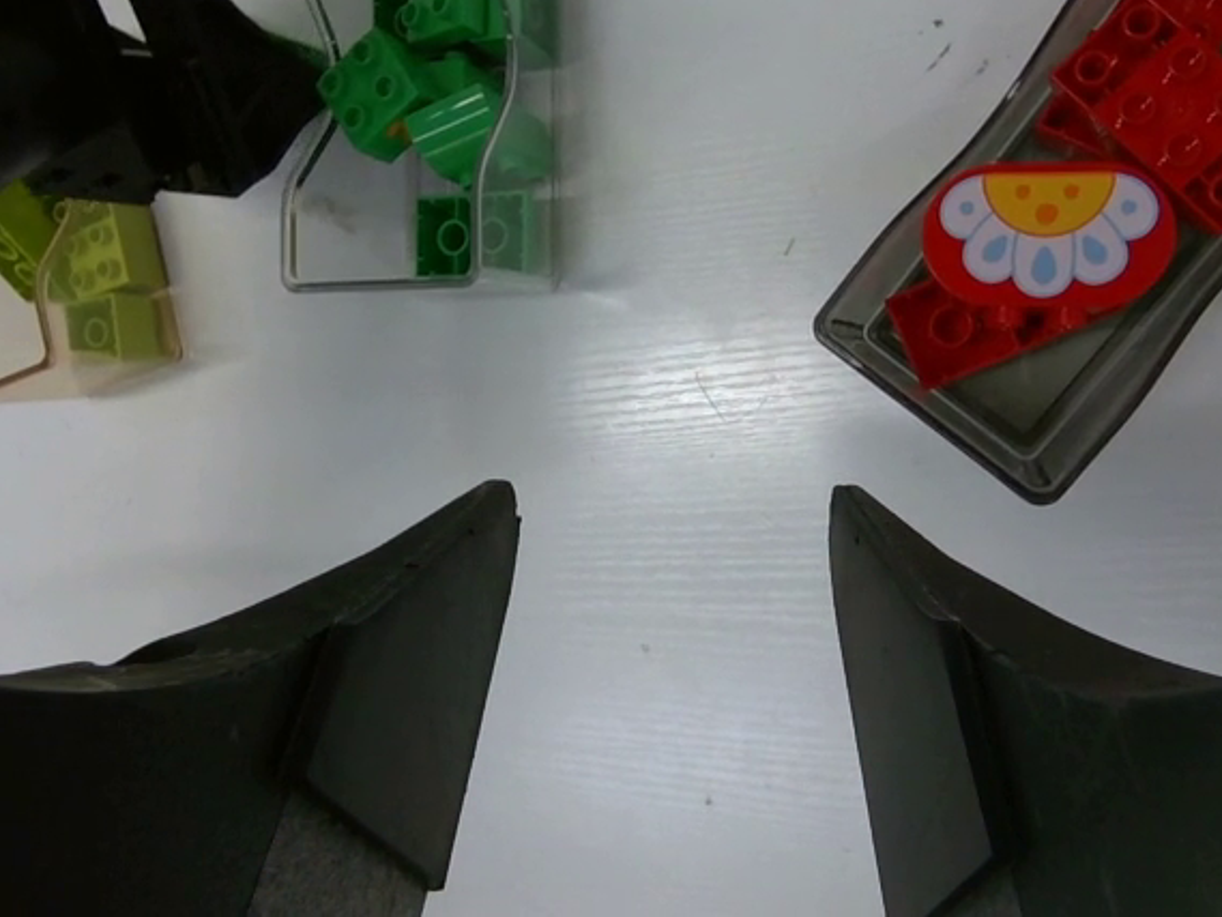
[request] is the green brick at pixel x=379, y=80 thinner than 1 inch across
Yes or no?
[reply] no
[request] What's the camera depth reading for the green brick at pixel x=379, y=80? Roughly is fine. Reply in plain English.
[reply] The green brick at pixel x=379, y=80 is at a depth of 12 inches.
